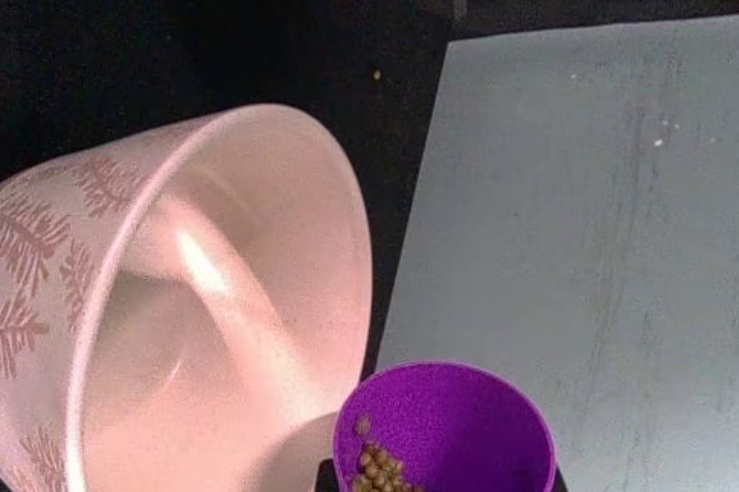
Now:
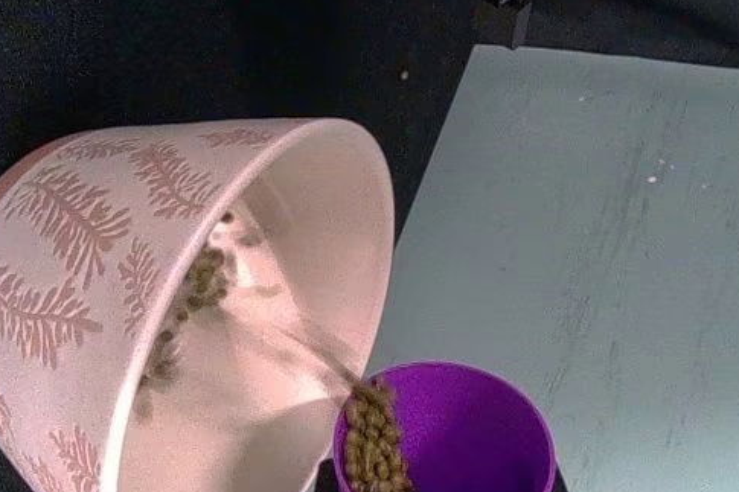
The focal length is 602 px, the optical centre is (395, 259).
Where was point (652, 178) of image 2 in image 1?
[658, 142]
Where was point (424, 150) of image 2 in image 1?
[413, 146]
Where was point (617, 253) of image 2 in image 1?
[635, 222]
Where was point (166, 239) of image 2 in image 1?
[99, 235]
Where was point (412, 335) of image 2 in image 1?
[442, 337]
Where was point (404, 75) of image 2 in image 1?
[377, 75]
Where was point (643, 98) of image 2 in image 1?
[636, 63]
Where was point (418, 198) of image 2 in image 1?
[427, 201]
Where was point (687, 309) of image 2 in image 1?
[717, 267]
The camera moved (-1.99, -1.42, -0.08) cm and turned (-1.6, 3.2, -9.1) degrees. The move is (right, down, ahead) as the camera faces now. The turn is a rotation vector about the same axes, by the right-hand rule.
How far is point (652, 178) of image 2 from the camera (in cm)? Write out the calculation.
Match in image 1: (658, 142)
Lens distortion: small
With the camera's turn undone = (658, 142) rotated by (1.6, -3.2, 9.1) degrees = (636, 167)
Shift in x = 636 - 652 = -16 px
Pixels from centre = 636 - 395 = 241 px
Depth = (focal length * move right - pixels from centre * move ahead) / shift = (602 * (-1.99) - 241 * (-0.08)) / (-16) = (-1197.98 - (-19.28)) / (-16) = -1178.7 / (-16) = 73.7 cm
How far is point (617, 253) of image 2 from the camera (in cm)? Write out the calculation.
Match in image 1: (635, 222)
Lens distortion: small
With the camera's turn undone = (635, 222) rotated by (1.6, -3.2, 9.1) degrees = (601, 241)
Shift in x = 601 - 617 = -16 px
Pixels from centre = 601 - 395 = 206 px
Depth = (focal length * move right - pixels from centre * move ahead) / shift = (602 * (-1.99) - 206 * (-0.08)) / (-16) = (-1197.98 - (-16.48)) / (-16) = -1181.5 / (-16) = 73.8 cm
